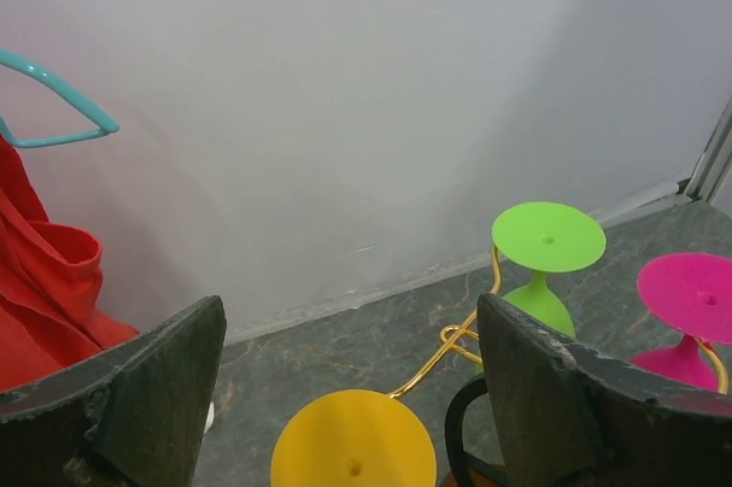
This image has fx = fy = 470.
- You're trying to reach the red cloth at (33, 322). Move left or right? Reply in plain English.
- Confirmed: left.
- From the tips of the fingers, how far forward along the approach axis is the green disc at (548, 238)? Answer in centimeters. Reply in plain English.
- Approx. 13.3 cm.
- You're trying to reach the green disc at (548, 238). Move left or right? Reply in plain English.
- The green disc at (548, 238)? right.
- I want to know how far the red cloth at (33, 322) is from the camera. Answer in centimeters. Reply in plain English.
- About 31.2 cm.
